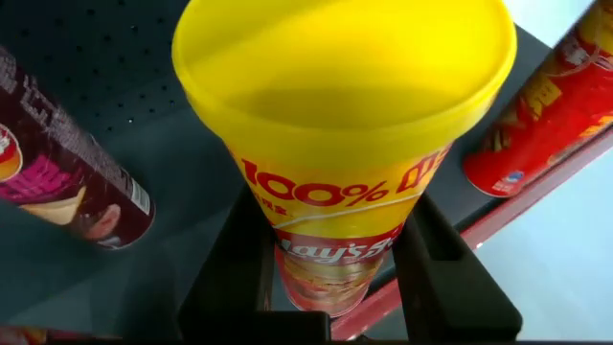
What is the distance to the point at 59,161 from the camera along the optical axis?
200mm

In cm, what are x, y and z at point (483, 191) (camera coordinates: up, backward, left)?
(-1.2, -32.7, -18.8)

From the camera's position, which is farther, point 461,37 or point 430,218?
point 430,218

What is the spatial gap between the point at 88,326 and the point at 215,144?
0.685 ft

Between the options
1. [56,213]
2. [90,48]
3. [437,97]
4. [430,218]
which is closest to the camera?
[437,97]

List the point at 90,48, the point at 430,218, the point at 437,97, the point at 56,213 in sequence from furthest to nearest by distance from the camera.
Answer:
the point at 90,48 → the point at 56,213 → the point at 430,218 → the point at 437,97

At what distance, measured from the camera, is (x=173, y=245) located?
0.986 feet

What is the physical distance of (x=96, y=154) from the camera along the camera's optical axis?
233 millimetres

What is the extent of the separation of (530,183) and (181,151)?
384mm

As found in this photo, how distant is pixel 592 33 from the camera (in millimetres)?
195

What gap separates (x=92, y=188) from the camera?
9.00 inches

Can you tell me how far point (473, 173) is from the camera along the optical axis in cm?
32.6

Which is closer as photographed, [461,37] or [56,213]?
[461,37]

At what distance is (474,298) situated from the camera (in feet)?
0.23

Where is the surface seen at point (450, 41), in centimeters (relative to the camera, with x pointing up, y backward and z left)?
(2.4, -5.3, -2.5)

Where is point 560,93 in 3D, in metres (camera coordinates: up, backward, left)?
(0.063, -0.224, -0.186)

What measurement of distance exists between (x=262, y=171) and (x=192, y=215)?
0.919 ft

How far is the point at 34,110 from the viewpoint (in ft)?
0.59

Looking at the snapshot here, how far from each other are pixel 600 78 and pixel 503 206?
149 mm

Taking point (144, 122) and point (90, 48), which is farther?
point (144, 122)

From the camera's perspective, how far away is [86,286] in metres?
0.28

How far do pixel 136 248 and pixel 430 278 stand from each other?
30.0cm

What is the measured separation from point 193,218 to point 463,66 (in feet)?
1.00
